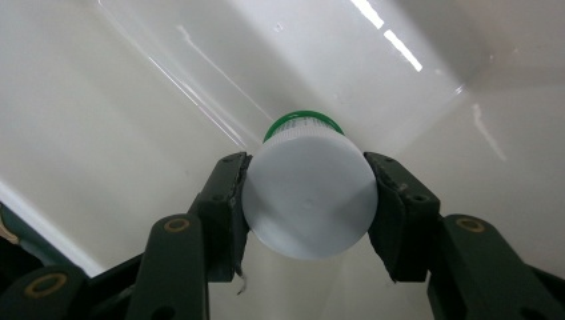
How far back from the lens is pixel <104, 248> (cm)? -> 9.7 cm or so.
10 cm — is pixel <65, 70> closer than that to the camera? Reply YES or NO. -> NO
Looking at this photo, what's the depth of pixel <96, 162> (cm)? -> The camera is 12.0 cm from pixel <96, 162>.
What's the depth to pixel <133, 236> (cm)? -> Its depth is about 10.9 cm.
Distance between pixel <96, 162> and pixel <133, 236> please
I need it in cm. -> Around 3.7 cm.
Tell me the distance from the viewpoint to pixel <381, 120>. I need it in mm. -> Maybe 182 mm.
